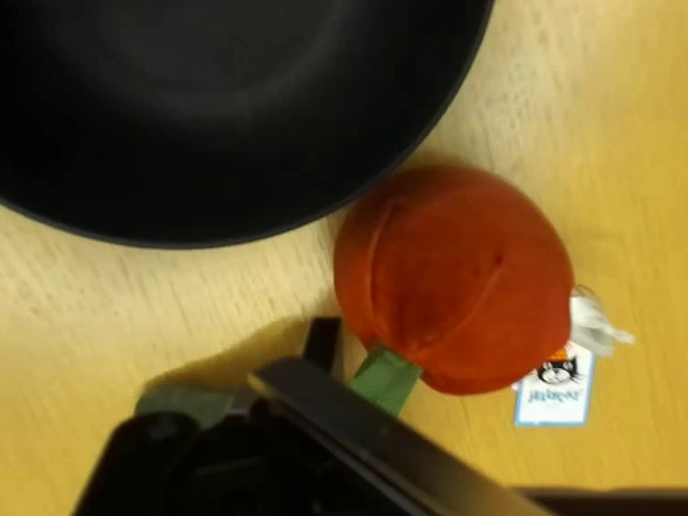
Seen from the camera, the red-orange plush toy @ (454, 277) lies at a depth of 21 centimetres.
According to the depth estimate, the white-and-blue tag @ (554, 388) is 29 centimetres from the camera.
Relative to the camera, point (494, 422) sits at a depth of 29 centimetres.
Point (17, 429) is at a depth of 28 centimetres.
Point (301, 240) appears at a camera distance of 26 centimetres.
